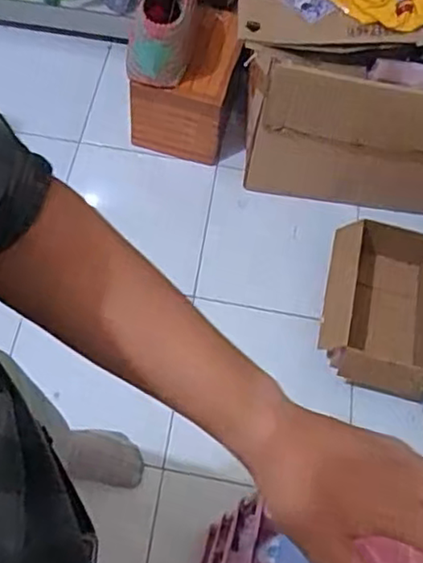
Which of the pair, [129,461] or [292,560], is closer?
[292,560]

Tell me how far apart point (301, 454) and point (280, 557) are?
0.540ft

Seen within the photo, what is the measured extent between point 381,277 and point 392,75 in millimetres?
576

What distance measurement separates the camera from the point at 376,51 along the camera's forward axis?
132.6 centimetres

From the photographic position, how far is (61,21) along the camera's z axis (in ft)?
5.695

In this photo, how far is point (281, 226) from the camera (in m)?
1.708

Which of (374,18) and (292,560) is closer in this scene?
(292,560)

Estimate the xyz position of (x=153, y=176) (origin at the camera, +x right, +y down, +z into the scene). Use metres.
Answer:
(-0.166, -0.305, 1.778)

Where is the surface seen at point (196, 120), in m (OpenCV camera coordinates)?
(-0.038, -0.416, 1.578)

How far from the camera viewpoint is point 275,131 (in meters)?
1.470

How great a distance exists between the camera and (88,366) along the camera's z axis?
4.653ft

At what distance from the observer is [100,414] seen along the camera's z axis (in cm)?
143.2

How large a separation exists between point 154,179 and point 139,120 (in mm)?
185

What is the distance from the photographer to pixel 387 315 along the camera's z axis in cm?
165.6

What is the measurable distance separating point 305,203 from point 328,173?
0.442 ft

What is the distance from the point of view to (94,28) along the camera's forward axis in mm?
1743

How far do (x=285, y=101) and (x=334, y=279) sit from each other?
1.608 feet

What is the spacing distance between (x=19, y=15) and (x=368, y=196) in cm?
113.3

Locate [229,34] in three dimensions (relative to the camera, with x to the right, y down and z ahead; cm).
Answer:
(4.6, -61.3, 149.2)

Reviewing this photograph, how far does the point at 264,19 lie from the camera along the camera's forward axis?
1.361m
